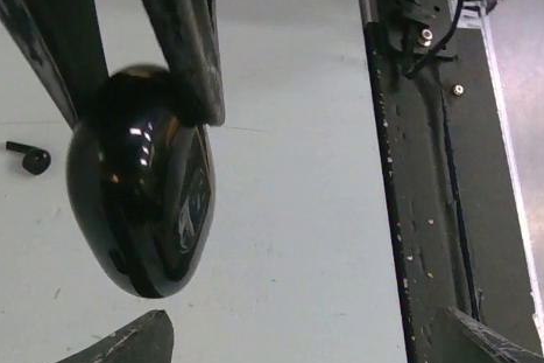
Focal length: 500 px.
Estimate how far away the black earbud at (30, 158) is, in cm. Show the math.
Real size ≈ 3.2 cm
Edges: (5, 145), (48, 167)
Size in the image = √((48 − 5)² + (167 − 145)²) = 48 px
Distance = focal length × real size / size in the image = 500 × 3.2 / 48 = 33.3 cm
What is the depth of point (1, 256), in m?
0.315
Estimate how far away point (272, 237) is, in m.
0.371
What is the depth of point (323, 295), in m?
0.373
